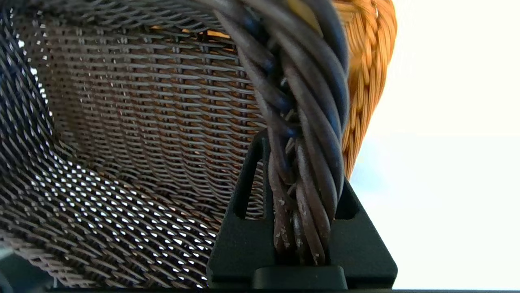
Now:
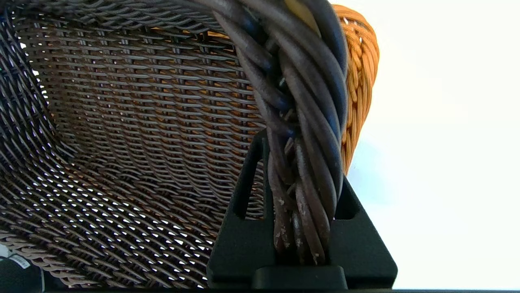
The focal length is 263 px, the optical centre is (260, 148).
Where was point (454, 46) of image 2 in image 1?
[476, 21]
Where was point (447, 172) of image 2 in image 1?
[465, 161]
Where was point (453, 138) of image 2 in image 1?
[474, 123]
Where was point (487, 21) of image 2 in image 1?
out of view
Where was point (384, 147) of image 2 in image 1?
[396, 135]
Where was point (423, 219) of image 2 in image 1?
[439, 211]
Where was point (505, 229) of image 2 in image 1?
out of view
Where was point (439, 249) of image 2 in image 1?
[457, 244]
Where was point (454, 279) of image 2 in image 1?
[473, 277]
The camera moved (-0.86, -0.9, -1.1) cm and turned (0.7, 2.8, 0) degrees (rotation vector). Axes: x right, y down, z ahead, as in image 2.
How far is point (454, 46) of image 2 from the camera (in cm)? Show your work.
Same point in image 1: (476, 21)
Lens distortion: small
Without the rotation = (476, 21) rotated by (-0.7, -2.8, 0) degrees = (454, 30)
Parallax in y = 30 − 46 = -16 px
Pixels from centre = 30 − 148 = -118 px
Depth = (focal length × move down − pixels from centre × move ahead) / parallax = (263 × (-0.9) − (-118) × (-1.1)) / (-16) = (-236.7 − 129.8) / (-16) = -366.5 / (-16) = 22.9 cm
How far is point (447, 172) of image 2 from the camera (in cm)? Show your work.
Same point in image 1: (465, 161)
Lens distortion: small
Without the rotation = (465, 161) rotated by (-0.7, -2.8, 0) degrees = (445, 164)
Parallax in y = 164 − 172 = -8 px, too small to triangulate
Depth by eye ≈ 25.5 cm
